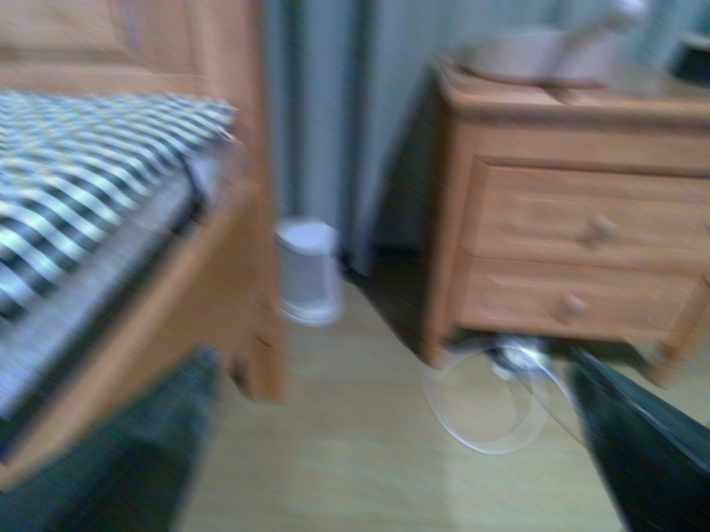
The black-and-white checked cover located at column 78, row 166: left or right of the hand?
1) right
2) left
2
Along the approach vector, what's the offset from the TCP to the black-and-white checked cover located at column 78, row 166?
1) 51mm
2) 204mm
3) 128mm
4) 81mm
2
